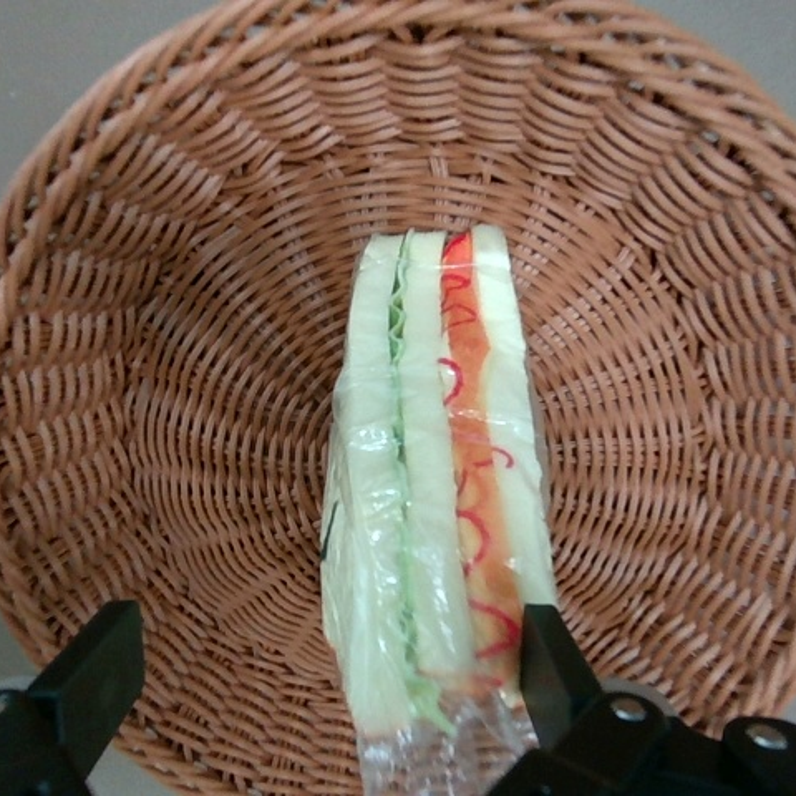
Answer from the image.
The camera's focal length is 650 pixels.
Left/right offset of the sandwich near (430, 546) with respect to the end effector?
Answer:
right: 2.3 cm
From the camera, how far is the sandwich near (430, 546)?
Answer:
around 15.0 cm
